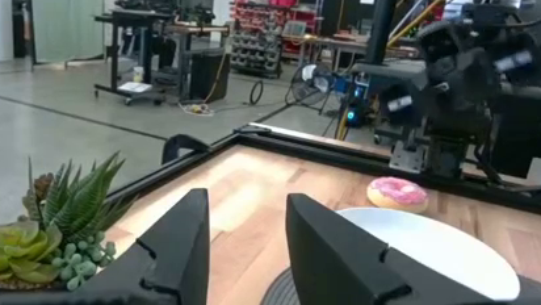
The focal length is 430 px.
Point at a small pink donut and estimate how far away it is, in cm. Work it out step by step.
Location: (397, 193)
Edge pixels: (366, 189), (427, 198)
Size in the image = √((427 - 366)² + (198 - 189)²) = 62 px
True size ≈ 8.9 cm
Distance = focal length × true size / size in the image = 430 × 8.9 / 62 = 61.7 cm
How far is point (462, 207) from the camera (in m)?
0.664
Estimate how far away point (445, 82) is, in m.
0.535
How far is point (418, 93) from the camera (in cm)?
55.8
